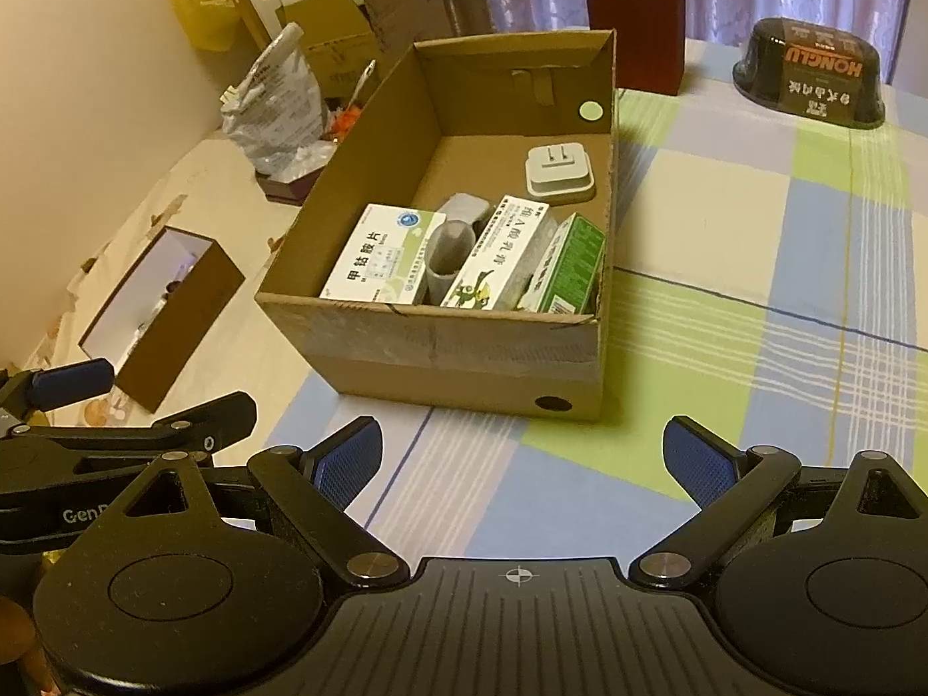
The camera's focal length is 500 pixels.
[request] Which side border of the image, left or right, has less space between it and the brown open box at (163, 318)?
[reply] left
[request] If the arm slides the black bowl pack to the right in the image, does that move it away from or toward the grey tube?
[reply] away from
